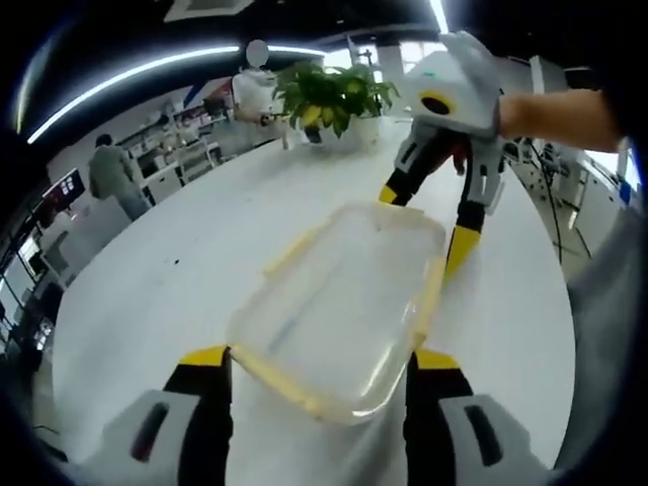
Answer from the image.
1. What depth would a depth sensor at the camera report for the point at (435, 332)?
0.161m.
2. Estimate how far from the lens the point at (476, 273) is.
0.197m.
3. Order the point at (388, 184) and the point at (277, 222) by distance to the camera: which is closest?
The point at (388, 184).
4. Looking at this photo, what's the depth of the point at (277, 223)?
0.347m.
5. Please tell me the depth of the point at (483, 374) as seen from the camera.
0.116m.
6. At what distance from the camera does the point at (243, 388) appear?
0.150m.
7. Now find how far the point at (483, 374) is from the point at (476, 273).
0.120m.
